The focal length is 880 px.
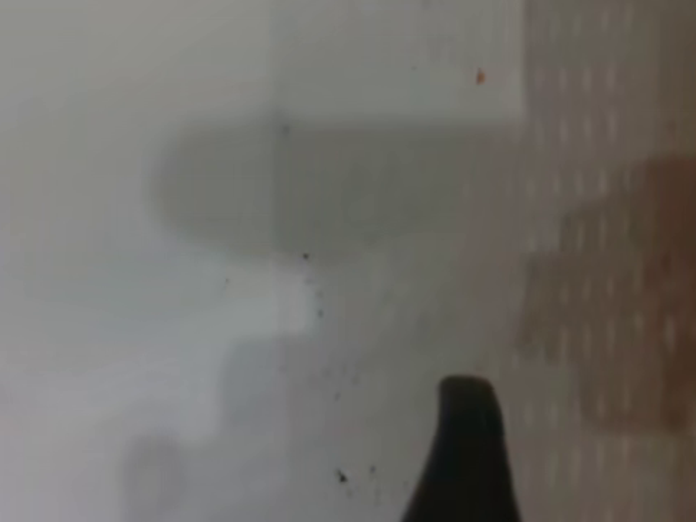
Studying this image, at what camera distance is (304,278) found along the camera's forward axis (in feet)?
0.677

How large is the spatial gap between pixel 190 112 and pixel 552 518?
0.126 m

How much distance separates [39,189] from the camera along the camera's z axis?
208 mm

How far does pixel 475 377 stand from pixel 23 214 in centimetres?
11.1

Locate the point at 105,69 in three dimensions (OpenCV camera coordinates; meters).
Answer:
(-0.057, -0.045, 0.210)

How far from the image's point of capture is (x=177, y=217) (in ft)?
0.682

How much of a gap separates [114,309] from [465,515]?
0.439 ft

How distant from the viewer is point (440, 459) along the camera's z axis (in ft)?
0.338

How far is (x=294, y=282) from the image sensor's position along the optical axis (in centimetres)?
20.6

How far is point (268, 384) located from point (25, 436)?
56 millimetres

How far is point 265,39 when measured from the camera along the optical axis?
0.210 m

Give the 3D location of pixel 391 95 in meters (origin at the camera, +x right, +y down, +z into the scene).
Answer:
(0.010, -0.039, 0.208)

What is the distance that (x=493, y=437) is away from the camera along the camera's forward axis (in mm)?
108

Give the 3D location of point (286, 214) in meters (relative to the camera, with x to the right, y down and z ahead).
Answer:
(-0.014, -0.011, 0.208)

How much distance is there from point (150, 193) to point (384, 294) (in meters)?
0.060

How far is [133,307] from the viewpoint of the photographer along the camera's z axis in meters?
0.207

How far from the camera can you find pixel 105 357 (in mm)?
206
